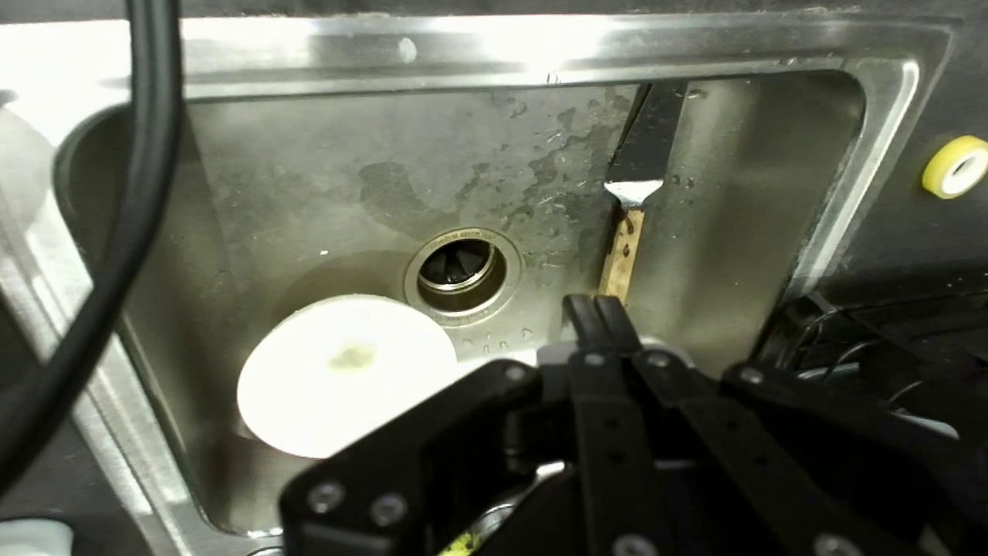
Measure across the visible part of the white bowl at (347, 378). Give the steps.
Real size ~ 16.8 cm
Edges: (245, 424), (427, 315)
Size in the image = sqrt((427 - 245)**2 + (424 - 315)**2) = 212 px
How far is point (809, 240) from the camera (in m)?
0.436
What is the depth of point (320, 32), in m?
0.243
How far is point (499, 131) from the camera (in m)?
0.447
